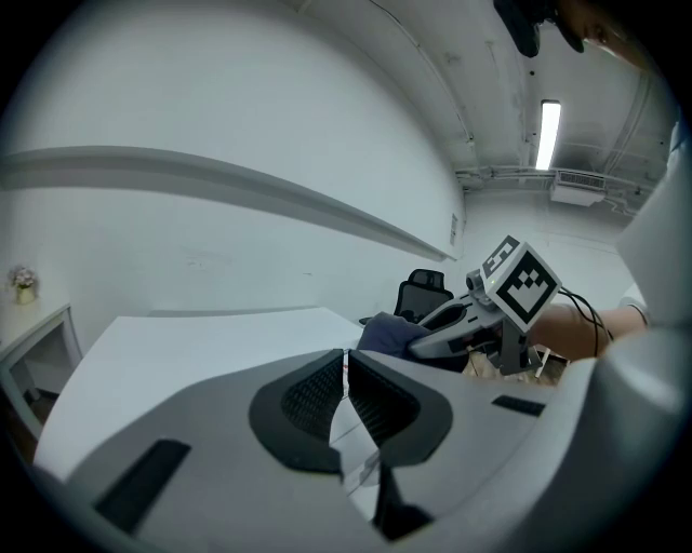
is point x=270, y=320 further away than 0.7 m from cam no
What depth would a depth sensor at the camera report for point x=483, y=245 (m)? A rough figure will do. roughly 2.7 m
What is the depth value of point x=402, y=247 (m)? A rough figure will do. roughly 1.8 m
Which is further off, point x=388, y=311 or point x=370, y=165? point x=388, y=311
Checking: how far is point x=446, y=239 from my camera right now (m)? A rough figure will do. roughly 2.3 m
